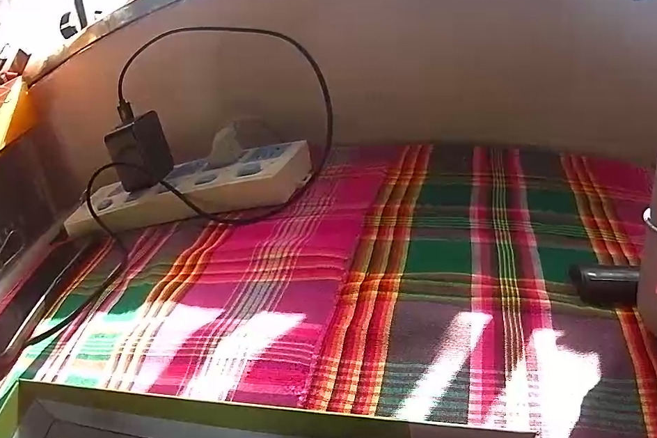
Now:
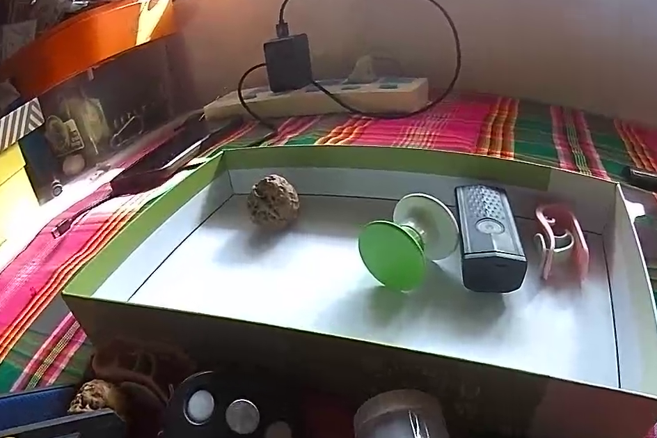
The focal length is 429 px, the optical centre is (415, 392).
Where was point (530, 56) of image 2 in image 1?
[441, 82]
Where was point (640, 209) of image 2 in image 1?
[592, 368]
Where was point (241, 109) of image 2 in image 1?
[95, 225]
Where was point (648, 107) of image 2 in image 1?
[605, 130]
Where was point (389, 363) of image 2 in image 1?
out of view
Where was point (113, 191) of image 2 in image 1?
out of view
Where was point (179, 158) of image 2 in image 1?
[22, 330]
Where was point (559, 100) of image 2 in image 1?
[486, 136]
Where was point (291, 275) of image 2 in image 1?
out of view
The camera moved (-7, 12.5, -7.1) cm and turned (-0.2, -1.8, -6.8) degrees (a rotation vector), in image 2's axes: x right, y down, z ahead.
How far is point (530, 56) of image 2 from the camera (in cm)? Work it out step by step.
Match in image 1: (441, 82)
Lens distortion: too large to triangulate
Depth by eye ≈ 37.0 cm
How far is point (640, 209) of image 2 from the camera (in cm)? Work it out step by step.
Match in image 1: (592, 368)
Lens distortion: too large to triangulate
Depth by eye ≈ 24.7 cm
